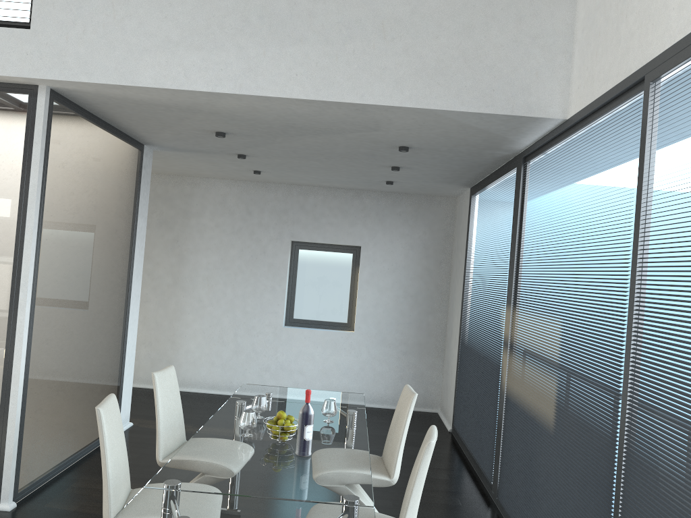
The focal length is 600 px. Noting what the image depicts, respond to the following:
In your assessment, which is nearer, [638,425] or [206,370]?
[638,425]

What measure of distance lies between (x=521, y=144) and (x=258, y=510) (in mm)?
3207

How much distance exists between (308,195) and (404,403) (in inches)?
168

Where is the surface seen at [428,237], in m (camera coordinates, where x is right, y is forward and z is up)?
(1.04, 7.53, 0.27)

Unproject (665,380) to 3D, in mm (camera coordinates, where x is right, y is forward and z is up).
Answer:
(1225, 2289, -466)

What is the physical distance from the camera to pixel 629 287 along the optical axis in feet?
8.66

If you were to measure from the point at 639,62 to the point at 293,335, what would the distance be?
5520 millimetres

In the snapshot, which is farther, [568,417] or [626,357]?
[568,417]

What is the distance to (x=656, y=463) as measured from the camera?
2295 mm

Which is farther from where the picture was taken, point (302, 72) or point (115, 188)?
point (115, 188)

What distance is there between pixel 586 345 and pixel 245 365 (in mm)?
5172

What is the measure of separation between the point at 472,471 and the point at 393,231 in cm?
320

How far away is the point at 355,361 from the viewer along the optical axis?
24.6 feet

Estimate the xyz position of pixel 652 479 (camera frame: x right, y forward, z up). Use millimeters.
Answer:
(1193, 2323, -855)

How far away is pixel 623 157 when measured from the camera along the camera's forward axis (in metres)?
2.82

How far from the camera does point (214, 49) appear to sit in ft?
12.0

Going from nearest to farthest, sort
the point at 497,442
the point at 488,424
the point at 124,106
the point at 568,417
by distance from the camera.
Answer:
1. the point at 568,417
2. the point at 124,106
3. the point at 497,442
4. the point at 488,424

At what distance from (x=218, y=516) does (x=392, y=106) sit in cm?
250

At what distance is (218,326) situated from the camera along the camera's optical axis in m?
7.54

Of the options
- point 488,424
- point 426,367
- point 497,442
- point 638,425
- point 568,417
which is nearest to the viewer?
point 638,425

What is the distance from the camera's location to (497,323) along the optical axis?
499cm

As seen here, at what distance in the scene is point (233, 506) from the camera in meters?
2.30

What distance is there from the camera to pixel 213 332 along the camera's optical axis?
7.54 meters
